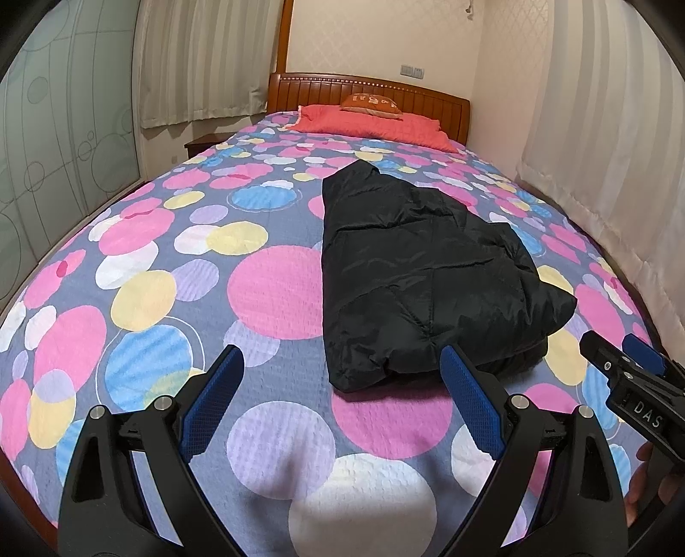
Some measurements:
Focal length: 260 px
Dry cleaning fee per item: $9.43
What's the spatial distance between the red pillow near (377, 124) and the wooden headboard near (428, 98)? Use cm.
approximately 63.0 cm

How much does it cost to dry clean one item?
Dry cleaning one item costs $9.43.

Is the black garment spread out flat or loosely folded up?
Loosely folded up

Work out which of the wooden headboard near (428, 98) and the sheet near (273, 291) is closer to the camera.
the sheet

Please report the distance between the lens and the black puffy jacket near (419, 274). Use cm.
approximately 22.5 cm

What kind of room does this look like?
It looks like a bedroom with a large bed in it.

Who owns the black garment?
Can't tell from the photo

